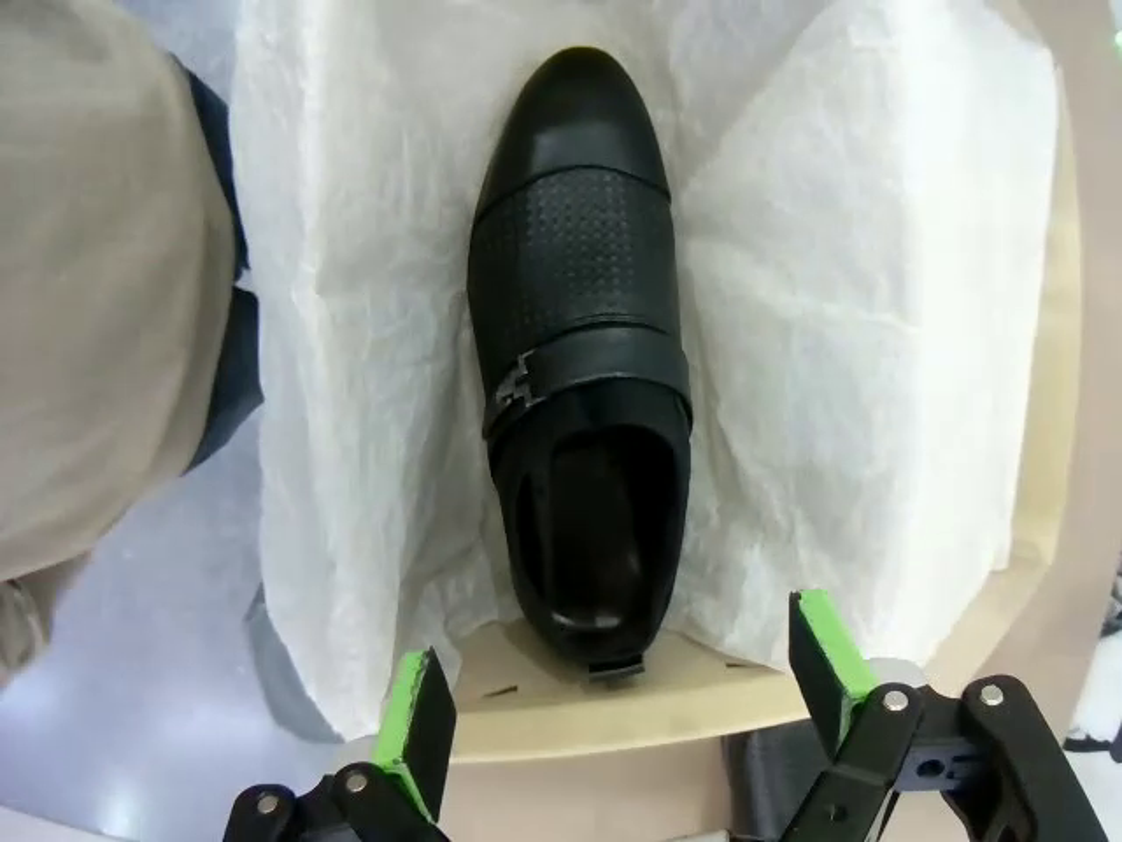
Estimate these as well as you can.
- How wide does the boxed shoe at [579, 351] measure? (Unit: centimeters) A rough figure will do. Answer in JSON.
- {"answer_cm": 8}
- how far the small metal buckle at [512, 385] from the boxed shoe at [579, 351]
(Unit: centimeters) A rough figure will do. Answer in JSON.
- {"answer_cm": 3}
